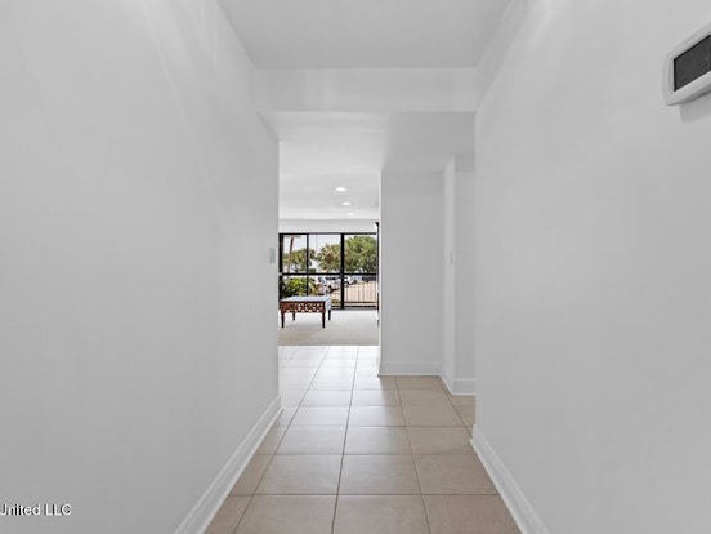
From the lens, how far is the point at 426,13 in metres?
2.37

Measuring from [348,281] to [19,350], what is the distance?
39.0 ft

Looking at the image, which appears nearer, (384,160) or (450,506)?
(450,506)

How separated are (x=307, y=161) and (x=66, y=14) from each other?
315 cm

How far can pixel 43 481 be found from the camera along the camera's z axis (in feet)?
3.66

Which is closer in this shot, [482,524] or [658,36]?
[658,36]

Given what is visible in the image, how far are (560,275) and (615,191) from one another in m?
0.44

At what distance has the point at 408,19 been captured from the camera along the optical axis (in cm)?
243

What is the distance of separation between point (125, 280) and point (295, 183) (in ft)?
19.3

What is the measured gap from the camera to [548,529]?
5.64 ft

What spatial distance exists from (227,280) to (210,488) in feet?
3.20

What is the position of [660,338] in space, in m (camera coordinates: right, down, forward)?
(0.71, 0.17, 1.07)

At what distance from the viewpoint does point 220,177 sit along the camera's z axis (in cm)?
231

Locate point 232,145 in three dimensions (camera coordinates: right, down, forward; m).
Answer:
(-0.65, -0.65, 2.50)

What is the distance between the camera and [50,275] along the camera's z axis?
114 cm

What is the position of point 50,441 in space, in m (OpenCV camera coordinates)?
(-0.73, 0.42, 1.14)

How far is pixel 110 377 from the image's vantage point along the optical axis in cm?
138

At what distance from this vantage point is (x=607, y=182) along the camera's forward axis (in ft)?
4.29

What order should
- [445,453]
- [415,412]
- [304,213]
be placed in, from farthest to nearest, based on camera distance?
[304,213]
[415,412]
[445,453]

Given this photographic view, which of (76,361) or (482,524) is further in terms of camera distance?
(482,524)

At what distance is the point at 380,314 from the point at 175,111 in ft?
11.0

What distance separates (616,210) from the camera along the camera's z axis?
4.14 feet

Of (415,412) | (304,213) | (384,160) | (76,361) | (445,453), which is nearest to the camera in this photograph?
(76,361)
